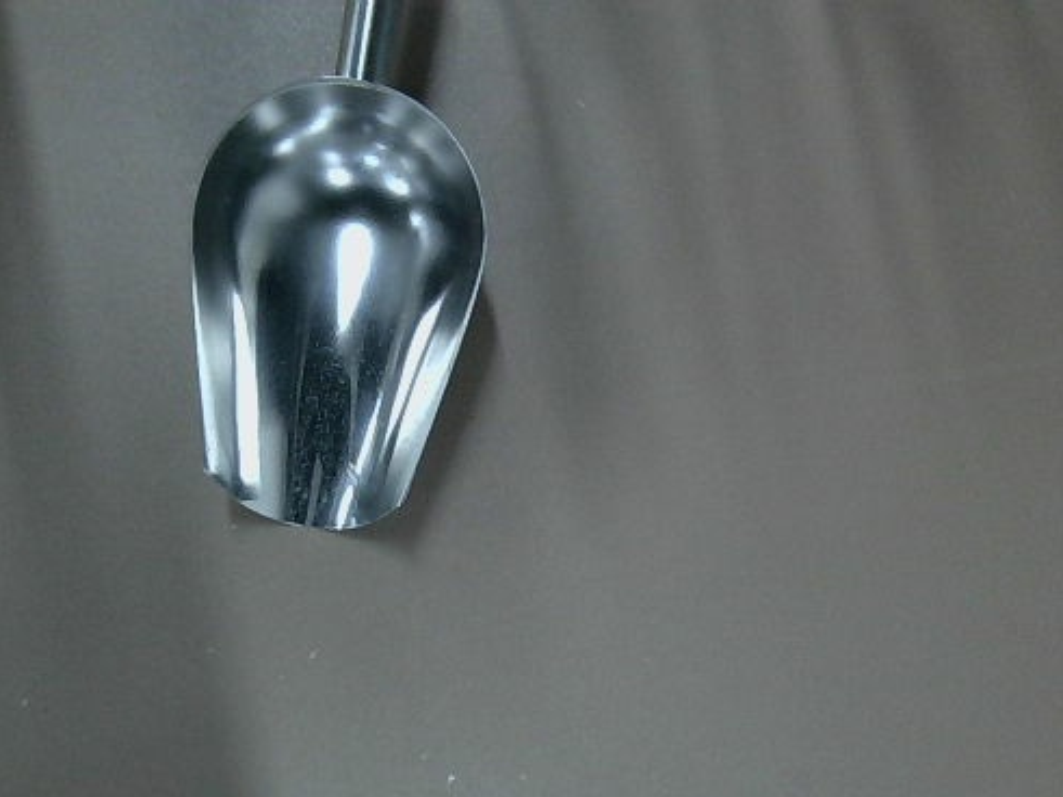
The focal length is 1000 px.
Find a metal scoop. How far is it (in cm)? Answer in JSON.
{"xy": [338, 221], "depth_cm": 34.3}
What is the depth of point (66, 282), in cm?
36.5
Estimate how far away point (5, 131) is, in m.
0.366
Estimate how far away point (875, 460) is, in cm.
38.5
